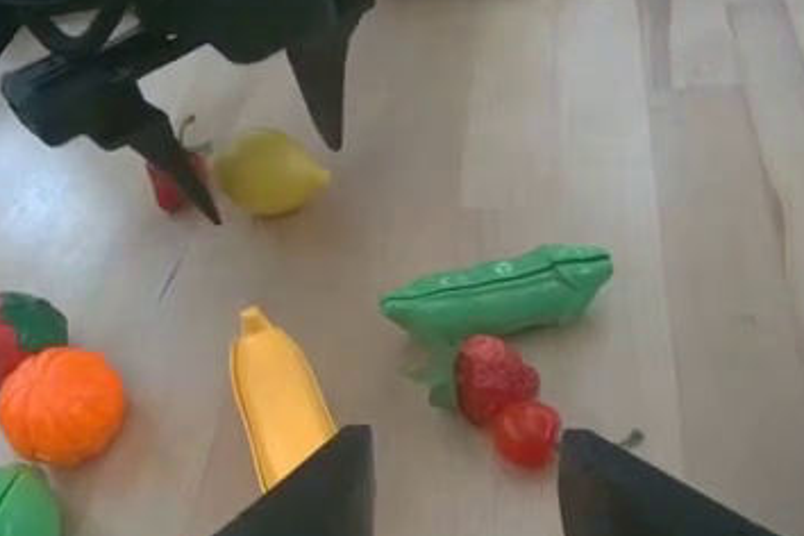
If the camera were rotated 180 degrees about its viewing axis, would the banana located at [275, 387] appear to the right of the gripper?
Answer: yes
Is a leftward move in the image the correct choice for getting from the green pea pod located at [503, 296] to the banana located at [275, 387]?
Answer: yes
